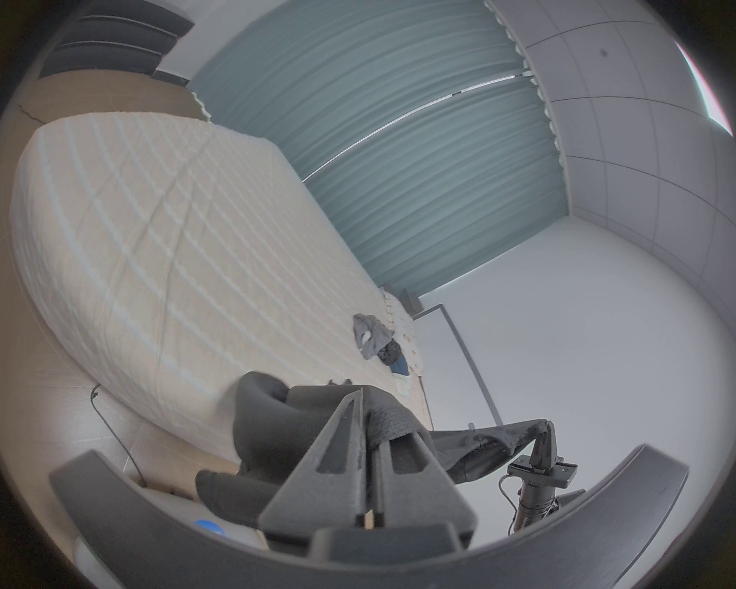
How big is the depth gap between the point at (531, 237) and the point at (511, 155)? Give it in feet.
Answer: 1.5 ft
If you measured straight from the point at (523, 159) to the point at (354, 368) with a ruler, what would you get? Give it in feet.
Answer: 7.8 ft
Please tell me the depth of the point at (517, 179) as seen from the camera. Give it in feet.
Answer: 5.0 ft
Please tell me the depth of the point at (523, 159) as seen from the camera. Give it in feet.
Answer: 4.6 ft
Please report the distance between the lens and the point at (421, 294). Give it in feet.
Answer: 7.5 ft
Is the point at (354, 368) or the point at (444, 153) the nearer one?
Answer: the point at (354, 368)
